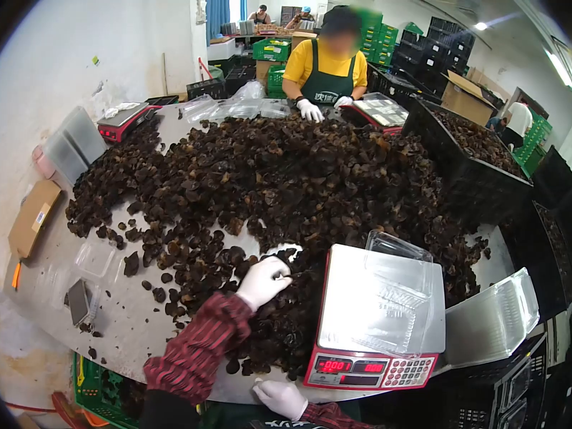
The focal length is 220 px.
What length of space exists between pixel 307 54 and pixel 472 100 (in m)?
1.93

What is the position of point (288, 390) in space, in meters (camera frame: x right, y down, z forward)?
(0.004, 0.333, 0.319)

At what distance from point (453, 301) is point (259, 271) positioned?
55.0 cm

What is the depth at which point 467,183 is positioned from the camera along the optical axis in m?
0.53

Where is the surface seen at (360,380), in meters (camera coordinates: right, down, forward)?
(0.154, 0.341, 0.336)

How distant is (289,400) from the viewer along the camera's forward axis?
302 millimetres

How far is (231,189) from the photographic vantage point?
60.6 centimetres

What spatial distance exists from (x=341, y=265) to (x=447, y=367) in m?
0.44

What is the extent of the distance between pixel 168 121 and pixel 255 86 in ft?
5.58

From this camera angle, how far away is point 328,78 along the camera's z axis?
3.210 feet

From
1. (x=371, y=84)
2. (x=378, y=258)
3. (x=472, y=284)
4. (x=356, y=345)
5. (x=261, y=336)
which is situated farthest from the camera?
(x=371, y=84)

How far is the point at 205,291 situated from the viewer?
1.527ft

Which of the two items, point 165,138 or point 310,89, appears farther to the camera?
point 310,89

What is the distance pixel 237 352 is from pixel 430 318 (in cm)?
42.5

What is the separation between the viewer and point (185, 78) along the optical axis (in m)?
1.92

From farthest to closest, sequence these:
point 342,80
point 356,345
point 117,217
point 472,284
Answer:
point 342,80
point 117,217
point 472,284
point 356,345

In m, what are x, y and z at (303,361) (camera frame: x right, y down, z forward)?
(0.037, 0.317, 0.397)

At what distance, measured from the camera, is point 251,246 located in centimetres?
56.7

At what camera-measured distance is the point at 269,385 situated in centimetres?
32.5

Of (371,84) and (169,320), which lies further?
(371,84)

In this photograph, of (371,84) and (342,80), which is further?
(371,84)

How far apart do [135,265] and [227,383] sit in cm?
38.9

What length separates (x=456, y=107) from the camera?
1623mm
